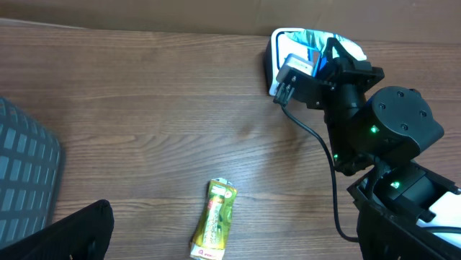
(1) you're the gripper. is the grey plastic basket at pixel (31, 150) less than 16 cm from your fingertips?
Solution: No
(2) Looking down from my wrist, is the green tea packet off to my left?
Solution: Yes
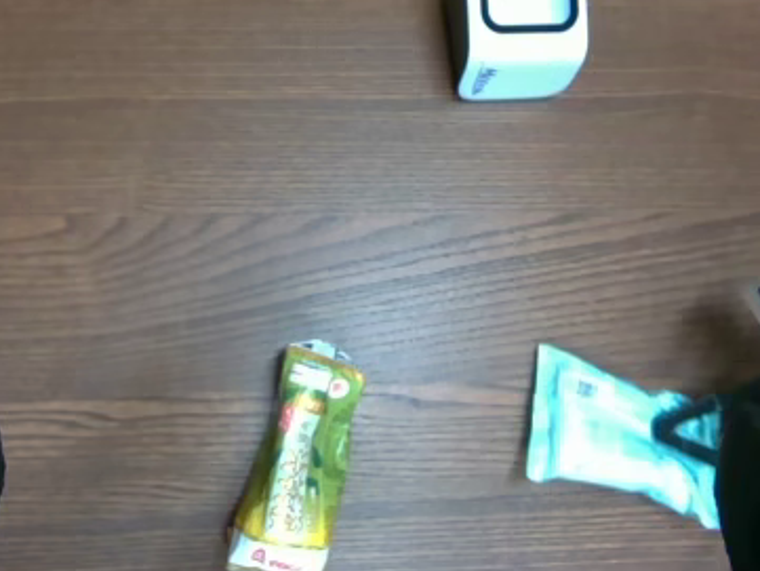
(3) you're the gripper. is the teal packet less than 20 cm from your fingertips?
Solution: No
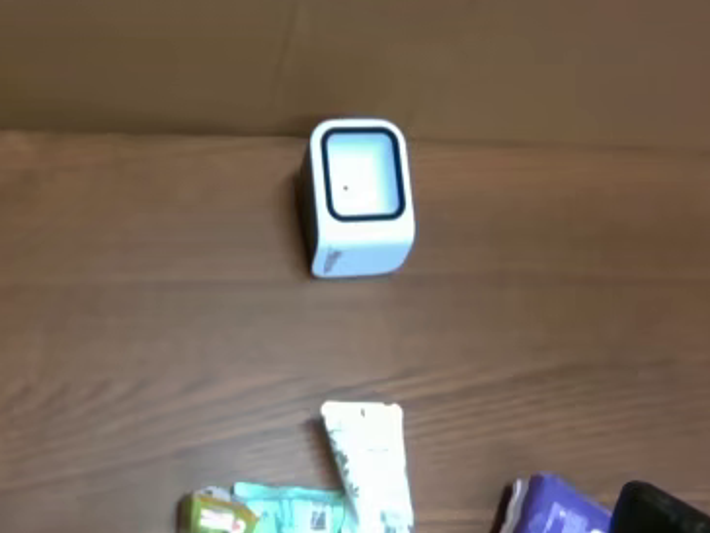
(4) you're the gripper. is the pale green plastic packet less than 90 cm from your fingertips?
Solution: Yes
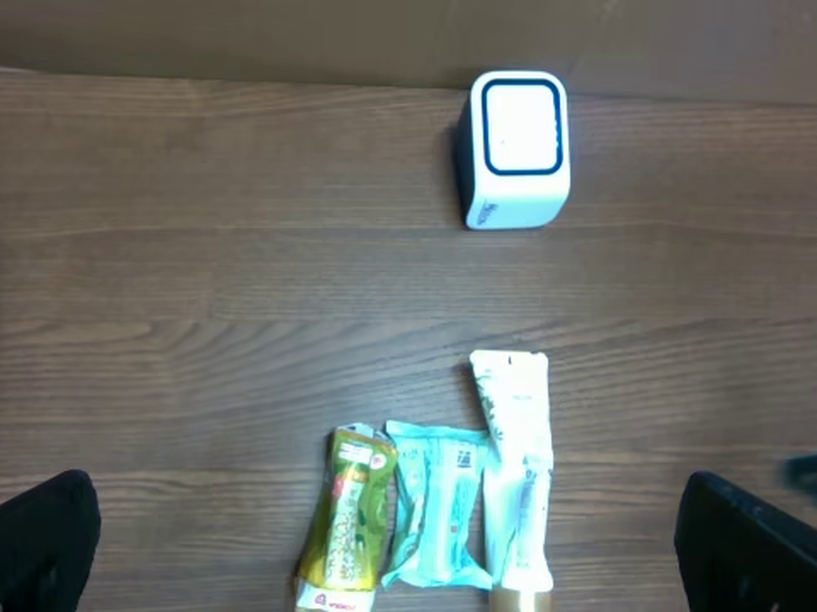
(5) you're the gripper. is the pale green plastic packet less than 20 cm from your fingertips?
Solution: No
